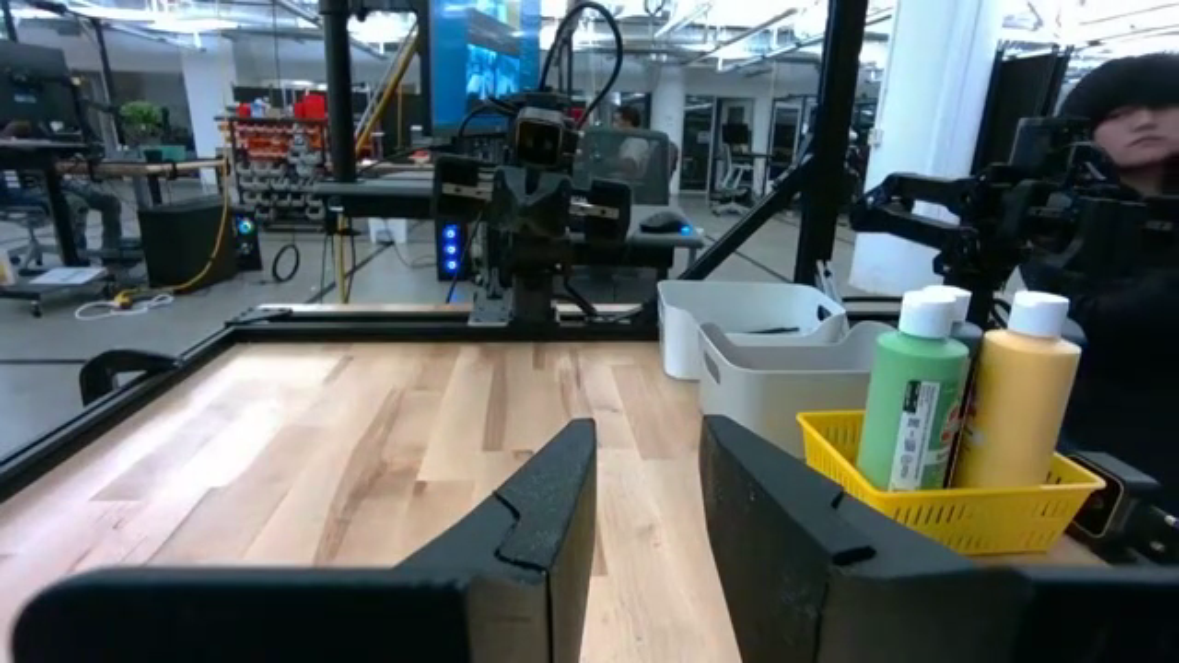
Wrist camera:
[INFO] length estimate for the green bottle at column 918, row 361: 0.119 metres
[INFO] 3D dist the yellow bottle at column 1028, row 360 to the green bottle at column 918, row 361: 0.069 metres
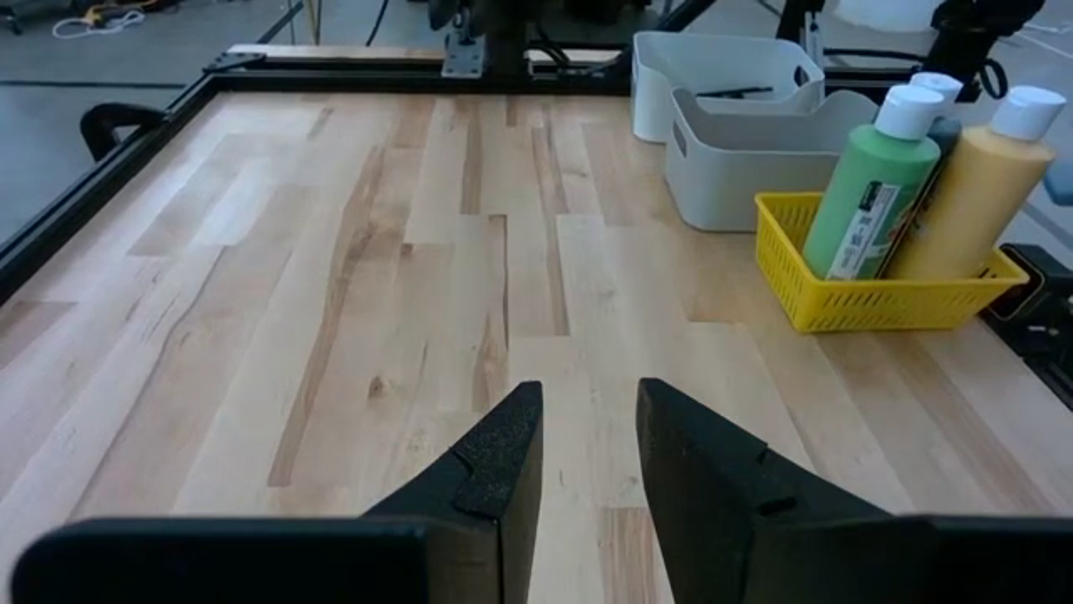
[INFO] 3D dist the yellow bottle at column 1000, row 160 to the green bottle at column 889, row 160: 0.068 metres
